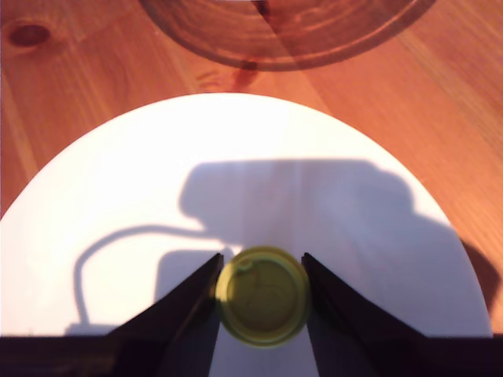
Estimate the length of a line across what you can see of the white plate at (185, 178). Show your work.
Actual size ≈ 17.8 cm
Edge pixels: (5, 213), (443, 214)
Size in the image = √((443 − 5)² + (214 − 213)²) = 438 px
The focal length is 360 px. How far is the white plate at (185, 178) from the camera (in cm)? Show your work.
Depth = focal length × actual size ÷ size in the image = 360 × 17.8 ÷ 438 = 14.6 cm
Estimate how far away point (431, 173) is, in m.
0.15
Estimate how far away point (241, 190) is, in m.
0.16
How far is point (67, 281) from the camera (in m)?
0.15
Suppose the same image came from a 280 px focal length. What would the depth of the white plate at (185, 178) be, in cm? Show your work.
Depth = focal length × actual size ÷ size in the image = 280 × 17.8 ÷ 438 = 11.4 cm
